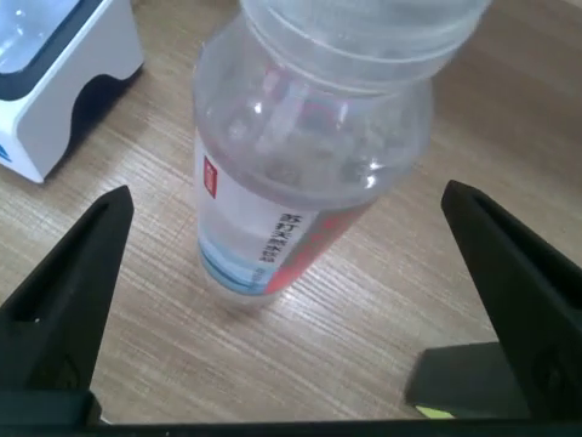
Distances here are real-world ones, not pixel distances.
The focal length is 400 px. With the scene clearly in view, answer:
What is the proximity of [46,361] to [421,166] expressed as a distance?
0.884 feet

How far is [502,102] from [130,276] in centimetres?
30.4

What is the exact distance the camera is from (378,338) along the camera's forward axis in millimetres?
244

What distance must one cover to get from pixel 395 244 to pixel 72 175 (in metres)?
0.210

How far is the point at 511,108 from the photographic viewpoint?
323 mm

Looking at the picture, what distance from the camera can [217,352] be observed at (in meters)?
0.218

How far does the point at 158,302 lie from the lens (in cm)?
21.9

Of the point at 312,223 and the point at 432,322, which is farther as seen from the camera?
the point at 432,322

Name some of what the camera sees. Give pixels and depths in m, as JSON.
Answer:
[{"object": "bottle", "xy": [306, 158], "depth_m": 0.079}]

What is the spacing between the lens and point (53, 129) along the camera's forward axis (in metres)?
0.204

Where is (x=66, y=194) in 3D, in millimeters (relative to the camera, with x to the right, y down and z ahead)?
(-136, -14, 226)

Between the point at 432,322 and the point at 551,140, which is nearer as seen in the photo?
the point at 432,322

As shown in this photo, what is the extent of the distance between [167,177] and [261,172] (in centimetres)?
17.8

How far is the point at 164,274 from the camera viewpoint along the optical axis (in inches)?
8.86

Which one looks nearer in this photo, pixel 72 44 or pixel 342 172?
pixel 342 172

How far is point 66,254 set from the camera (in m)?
0.084

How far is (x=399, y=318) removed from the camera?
9.87 inches

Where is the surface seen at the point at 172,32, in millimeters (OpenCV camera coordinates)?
(-86, -136, 280)
